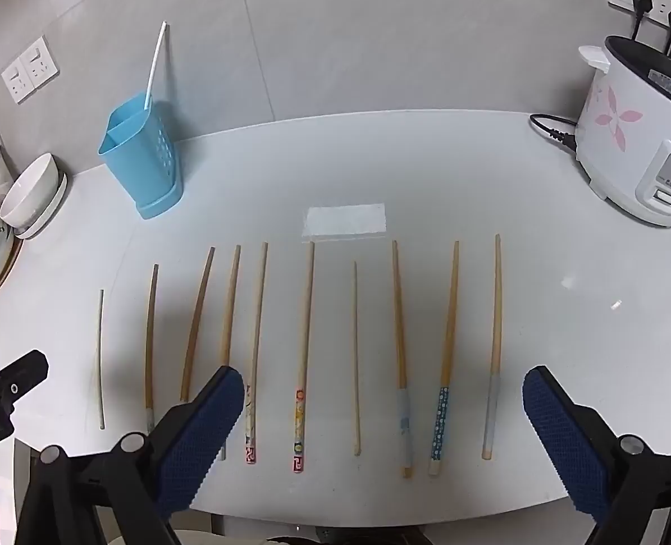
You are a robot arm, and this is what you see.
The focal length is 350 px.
Q: depth check: point (332, 98) beyond the countertop located at (575, 314)? (Y/N)
A: Y
Q: Is point (259, 174) further away from the camera than point (505, 341)? (Y/N)
A: Y
Q: Determine whether point (242, 490) is positioned farther from the camera than point (284, 241). (Y/N)
A: N
